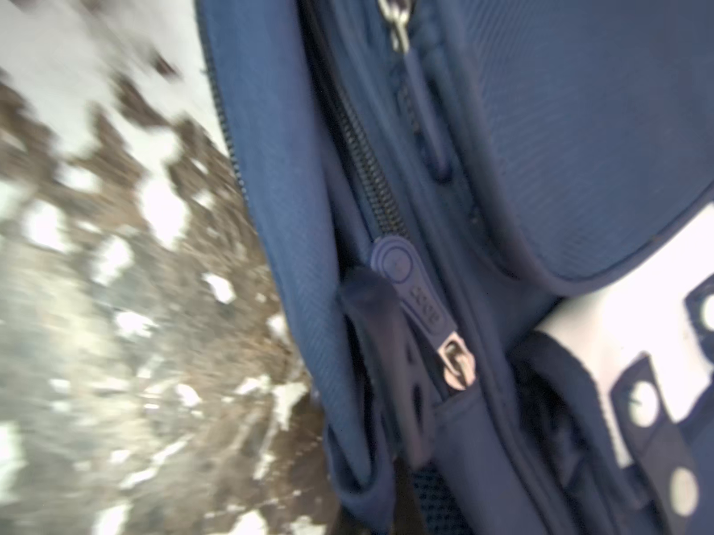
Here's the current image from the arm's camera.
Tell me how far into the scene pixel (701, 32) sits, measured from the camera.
113 millimeters
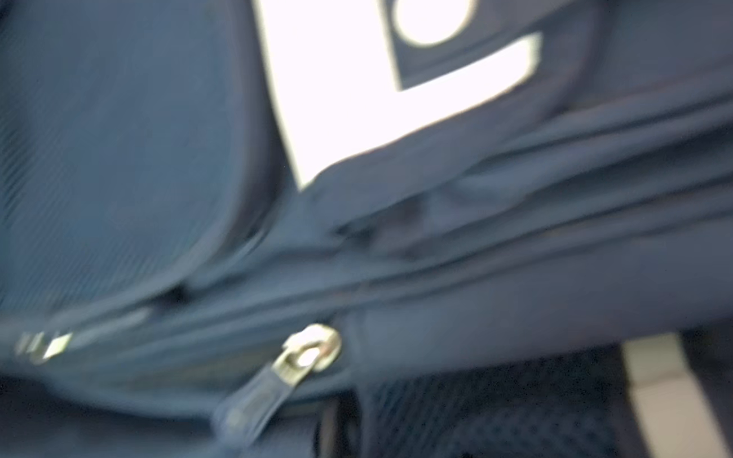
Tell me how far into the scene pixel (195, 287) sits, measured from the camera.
96 millimeters
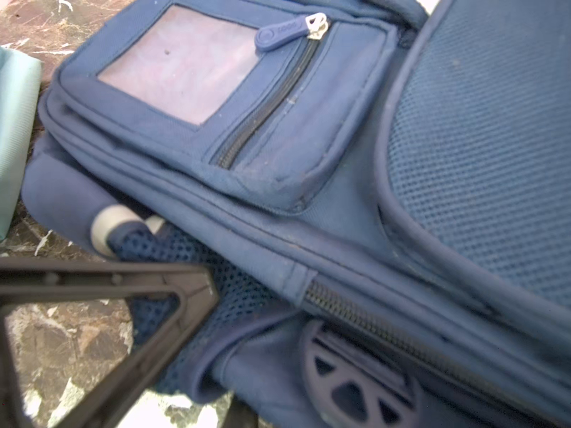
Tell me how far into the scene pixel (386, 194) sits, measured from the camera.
76 millimeters
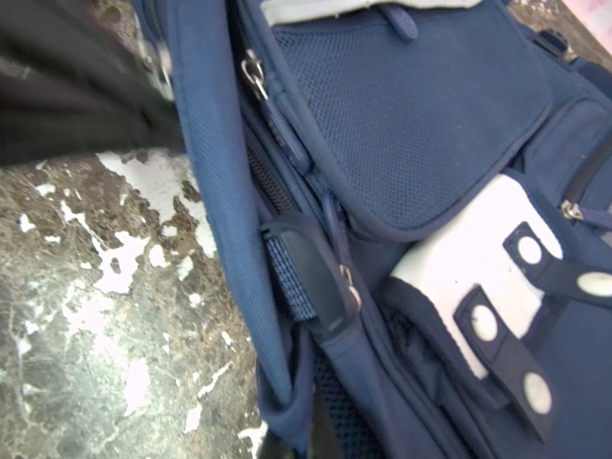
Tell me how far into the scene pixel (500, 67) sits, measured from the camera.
170 millimeters
